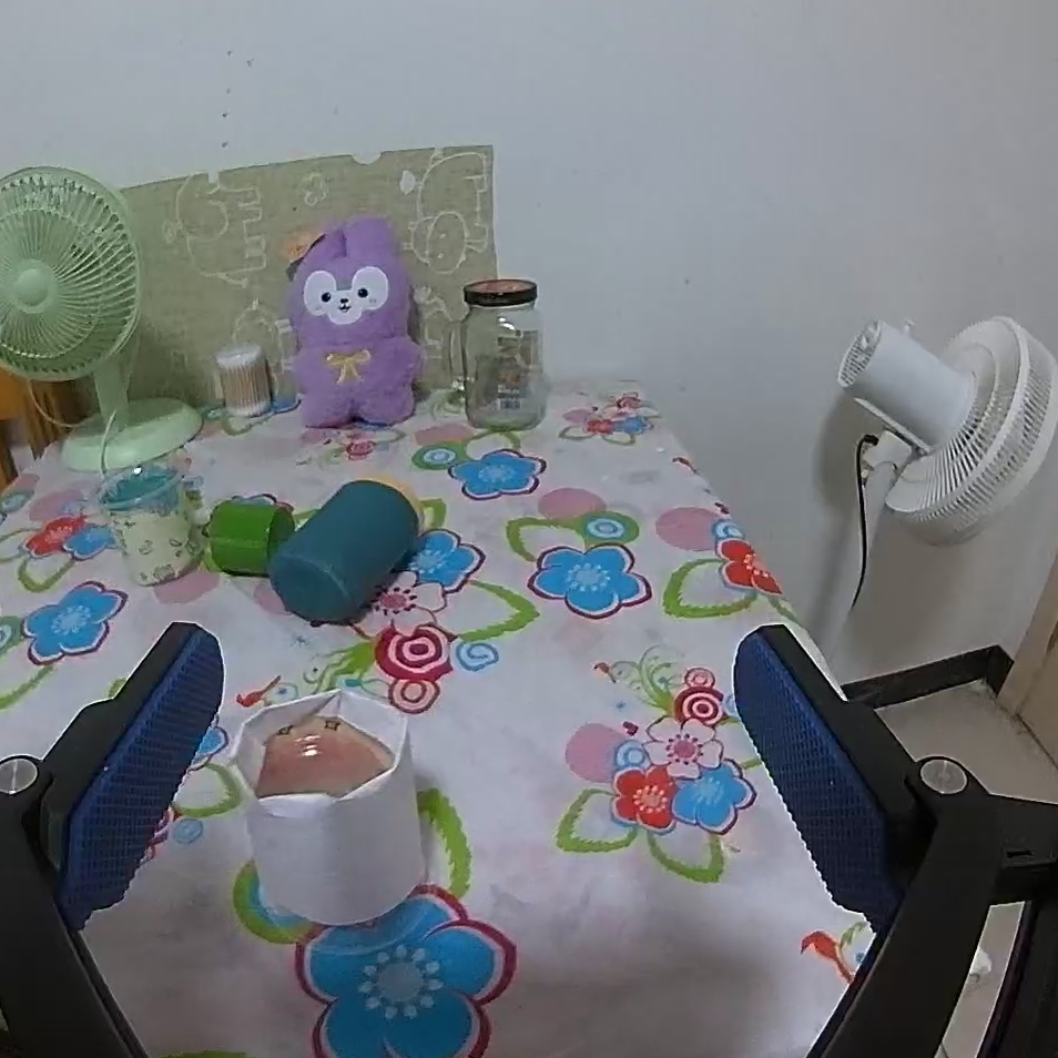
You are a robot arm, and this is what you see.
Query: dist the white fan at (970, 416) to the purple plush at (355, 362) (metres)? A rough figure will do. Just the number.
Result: 0.69
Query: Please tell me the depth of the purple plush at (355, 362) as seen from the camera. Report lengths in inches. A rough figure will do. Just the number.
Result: 27
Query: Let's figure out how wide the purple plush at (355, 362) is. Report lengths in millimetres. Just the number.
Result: 125
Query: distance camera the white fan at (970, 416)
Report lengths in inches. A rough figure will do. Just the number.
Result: 24
